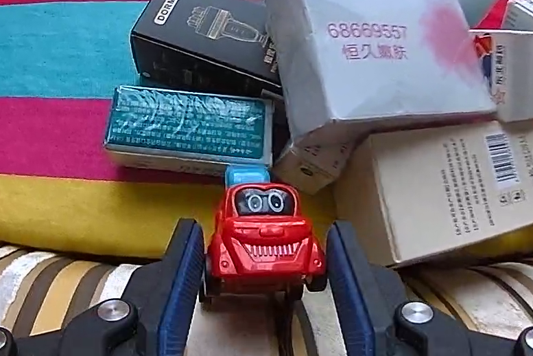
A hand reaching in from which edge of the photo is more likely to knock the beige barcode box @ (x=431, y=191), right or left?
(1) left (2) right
2
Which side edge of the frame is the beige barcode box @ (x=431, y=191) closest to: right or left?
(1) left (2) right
2
